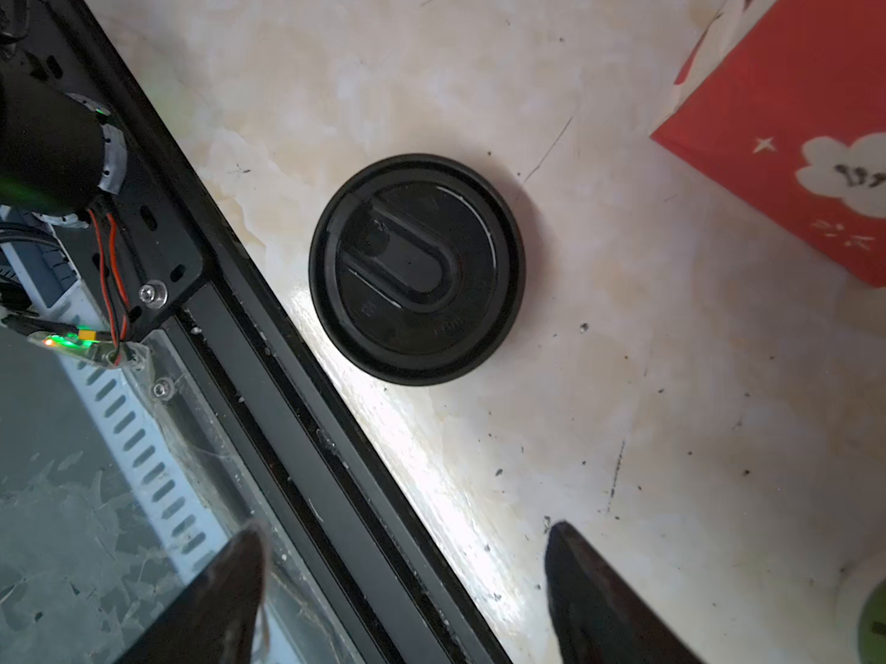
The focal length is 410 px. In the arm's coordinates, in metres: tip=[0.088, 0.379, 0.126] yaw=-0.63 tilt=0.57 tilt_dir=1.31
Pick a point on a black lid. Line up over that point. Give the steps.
Black lid: pixel (401, 304)
Going straight down, the gripper lands at: (449, 436)
Error right in the image ≈ -0.017 m
Error up in the image ≈ 0.059 m
Image right, in the arm's axes = (cos(yaw), sin(yaw)) = (cos(-0.63), sin(-0.63)) = (0.808, -0.589)
Image up, in the arm's axes = (-sin(yaw), cos(yaw)) = (0.589, 0.808)
Move = error right × image right + error up × image up = -0.017 × (0.808, -0.589) + 0.059 × (0.589, 0.808) = (0.021, 0.058) m
Goal = tip + move = (0.088, 0.379) + (0.021, 0.058) = (0.109, 0.437) m
Length of the move = √(0.021² + 0.058²) = 0.062 m
Lined up already (within 0.02 m)? 0.062 ≥ 0.02, so no
